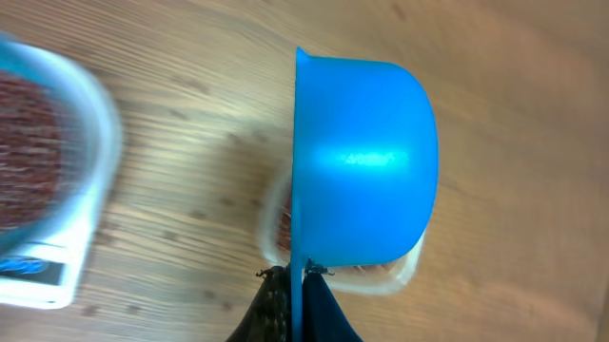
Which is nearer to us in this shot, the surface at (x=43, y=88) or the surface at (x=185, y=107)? surface at (x=43, y=88)
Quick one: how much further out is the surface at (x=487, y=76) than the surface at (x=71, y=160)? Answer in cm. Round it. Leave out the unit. 15
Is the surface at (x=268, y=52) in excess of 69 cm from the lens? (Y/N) N
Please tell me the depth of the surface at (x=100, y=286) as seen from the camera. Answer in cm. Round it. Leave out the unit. 30
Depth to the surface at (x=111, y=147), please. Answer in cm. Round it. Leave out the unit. 28
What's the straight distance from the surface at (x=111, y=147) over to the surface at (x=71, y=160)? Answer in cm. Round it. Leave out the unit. 3
